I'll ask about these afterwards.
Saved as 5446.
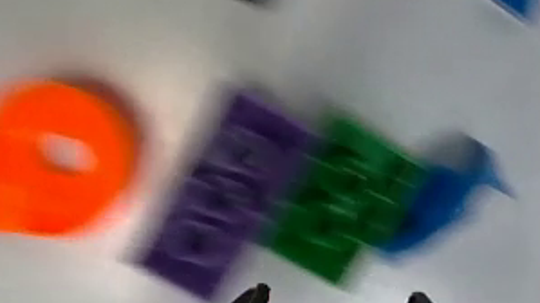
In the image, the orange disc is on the left.
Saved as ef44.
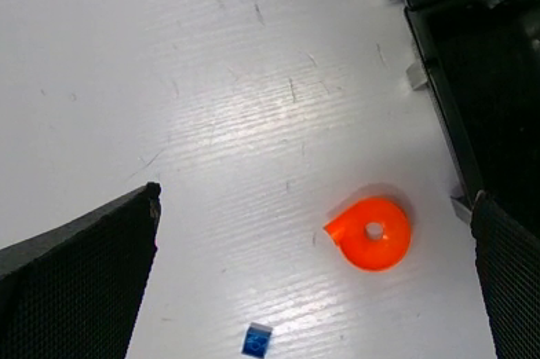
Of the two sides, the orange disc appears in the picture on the right.
